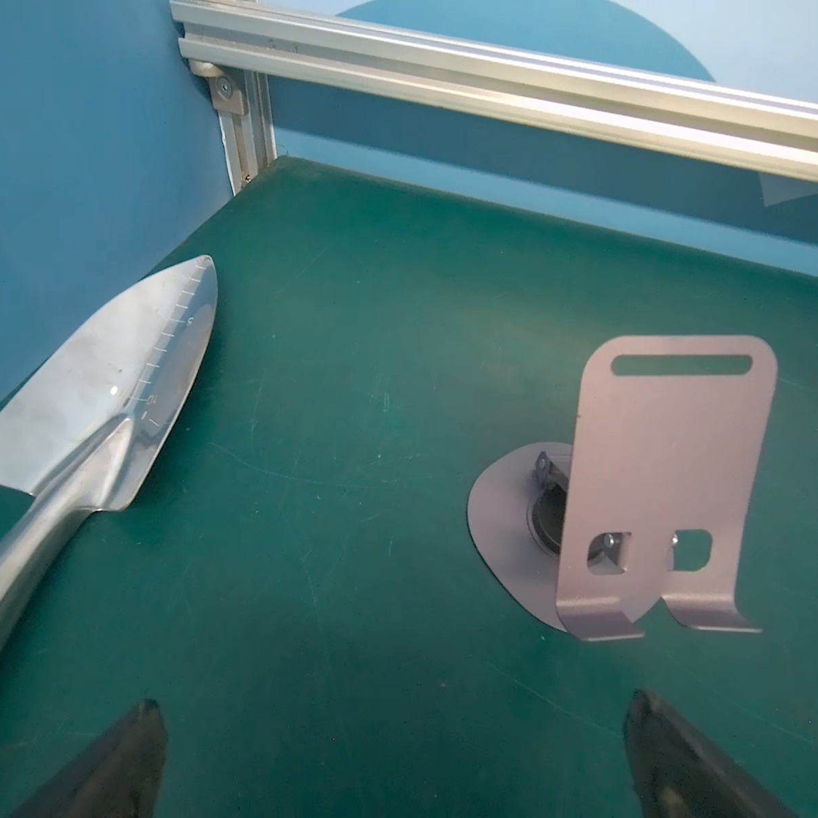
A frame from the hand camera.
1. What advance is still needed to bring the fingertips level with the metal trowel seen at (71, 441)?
I'd say 10.8 cm.
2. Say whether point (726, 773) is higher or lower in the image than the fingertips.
In the image, point (726, 773) appears lower than the fingertips.
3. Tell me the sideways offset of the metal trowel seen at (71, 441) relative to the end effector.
12.7 cm to the left.
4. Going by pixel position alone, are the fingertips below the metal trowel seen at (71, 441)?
Yes.
